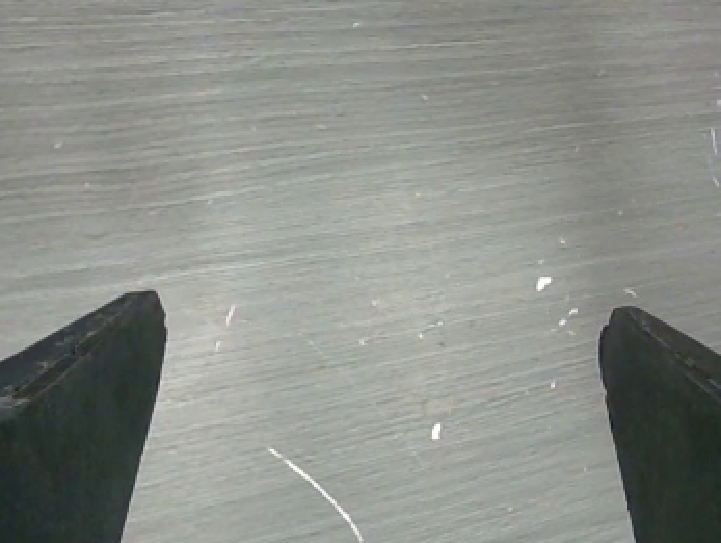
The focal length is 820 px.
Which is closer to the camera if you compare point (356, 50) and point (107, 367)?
Point (107, 367).
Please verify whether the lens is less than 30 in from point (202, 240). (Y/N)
Y.
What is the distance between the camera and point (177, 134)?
Around 15.7 in.
